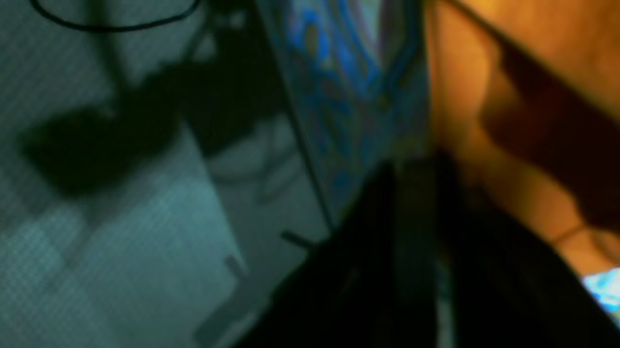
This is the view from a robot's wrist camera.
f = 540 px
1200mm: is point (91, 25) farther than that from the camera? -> no
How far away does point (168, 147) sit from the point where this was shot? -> about 861mm
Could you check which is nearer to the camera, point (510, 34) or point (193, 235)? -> point (510, 34)
